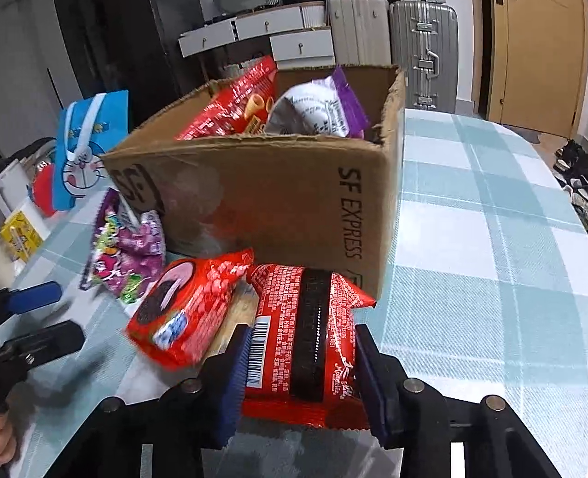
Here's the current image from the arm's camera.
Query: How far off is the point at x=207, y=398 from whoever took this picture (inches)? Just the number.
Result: 2.7
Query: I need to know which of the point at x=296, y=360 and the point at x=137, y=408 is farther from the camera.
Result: point at x=296, y=360
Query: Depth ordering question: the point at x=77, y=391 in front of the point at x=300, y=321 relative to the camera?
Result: no
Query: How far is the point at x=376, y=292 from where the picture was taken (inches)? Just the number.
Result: 6.9
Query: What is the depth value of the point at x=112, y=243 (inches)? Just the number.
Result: 8.5
